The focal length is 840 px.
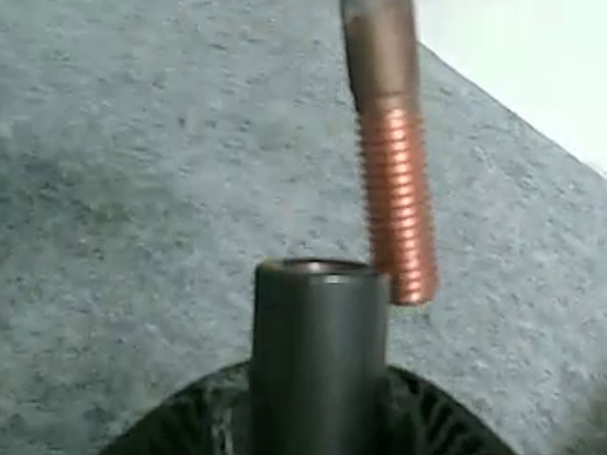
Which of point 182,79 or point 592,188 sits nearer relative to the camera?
point 182,79

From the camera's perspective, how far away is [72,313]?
10.66 inches

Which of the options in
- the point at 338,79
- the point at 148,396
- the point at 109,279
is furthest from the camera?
the point at 338,79

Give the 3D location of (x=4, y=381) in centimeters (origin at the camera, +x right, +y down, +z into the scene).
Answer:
(-8.3, 4.3, 24.4)

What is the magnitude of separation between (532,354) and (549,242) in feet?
0.294

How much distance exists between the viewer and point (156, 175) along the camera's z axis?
34.0 centimetres

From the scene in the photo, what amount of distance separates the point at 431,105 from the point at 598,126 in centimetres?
9.9

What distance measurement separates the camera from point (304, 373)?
0.337ft

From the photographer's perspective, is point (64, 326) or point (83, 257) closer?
point (64, 326)

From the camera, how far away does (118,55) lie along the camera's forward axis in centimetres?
40.5

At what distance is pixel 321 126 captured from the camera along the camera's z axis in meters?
0.417

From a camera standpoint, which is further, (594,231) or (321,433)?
(594,231)

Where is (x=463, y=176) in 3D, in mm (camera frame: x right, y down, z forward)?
(82, -26, 427)

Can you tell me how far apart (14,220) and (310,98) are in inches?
7.24

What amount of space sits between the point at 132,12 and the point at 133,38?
1.10 inches

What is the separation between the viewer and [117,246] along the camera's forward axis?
0.986ft

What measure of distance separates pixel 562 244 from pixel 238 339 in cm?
19.6

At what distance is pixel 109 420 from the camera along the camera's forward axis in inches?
9.64

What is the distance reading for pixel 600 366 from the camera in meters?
0.342

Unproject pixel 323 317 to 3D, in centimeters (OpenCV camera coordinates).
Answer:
(0.2, 1.1, 10.4)

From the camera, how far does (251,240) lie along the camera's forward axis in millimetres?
328

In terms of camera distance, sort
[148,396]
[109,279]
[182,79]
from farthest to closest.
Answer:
1. [182,79]
2. [109,279]
3. [148,396]

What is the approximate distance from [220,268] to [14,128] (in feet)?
0.328
